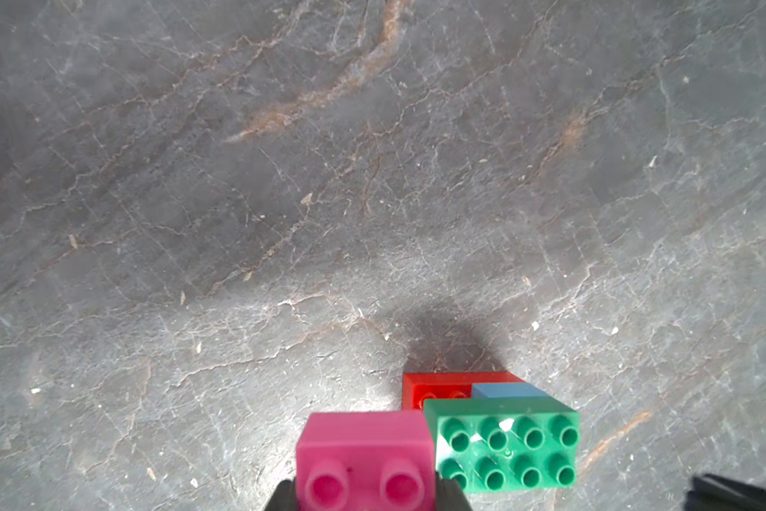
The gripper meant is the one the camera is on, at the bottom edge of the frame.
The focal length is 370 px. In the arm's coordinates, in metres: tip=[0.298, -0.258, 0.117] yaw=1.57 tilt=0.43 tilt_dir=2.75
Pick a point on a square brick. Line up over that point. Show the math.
Square brick: pixel (366, 452)
Where the gripper would land: (362, 507)
Error right in the image ≈ -0.001 m
Error up in the image ≈ 0.020 m
Image right, in the arm's axes = (cos(yaw), sin(yaw)) = (cos(1.57), sin(1.57)) = (0.001, 1.000)
Image up, in the arm's axes = (-sin(yaw), cos(yaw)) = (-1.000, 0.001)
Move = error right · image right + error up · image up = -0.001 · (0.001, 1.000) + 0.020 · (-1.000, 0.001) = (-0.020, -0.001) m
New position = tip + move = (0.298, -0.258) + (-0.020, -0.001) = (0.278, -0.259) m
Length of the move = √((-0.020)² + (-0.001)²) = 0.02002 m
Lined up already (within 0.02 m)? 0.02002 ≥ 0.02, so no
